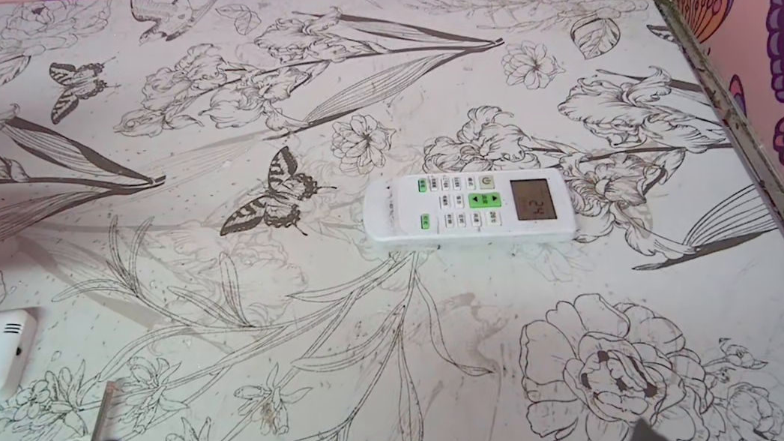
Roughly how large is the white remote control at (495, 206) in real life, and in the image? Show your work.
Real size ≈ 14.7 cm
Endpoints: (364, 212), (571, 204)
Size in the image = √((571 - 364)² + (212 - 204)²) = 207 px
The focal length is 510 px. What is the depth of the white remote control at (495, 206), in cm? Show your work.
Depth = focal length × real size / size in the image = 510 × 14.7 / 207 = 36.2 cm
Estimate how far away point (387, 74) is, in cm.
48.5
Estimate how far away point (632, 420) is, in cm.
28.5
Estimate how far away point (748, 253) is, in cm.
34.2
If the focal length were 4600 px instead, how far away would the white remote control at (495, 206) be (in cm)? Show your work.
Depth = focal length × real size / size in the image = 4600 × 14.7 / 207 = 326.7 cm
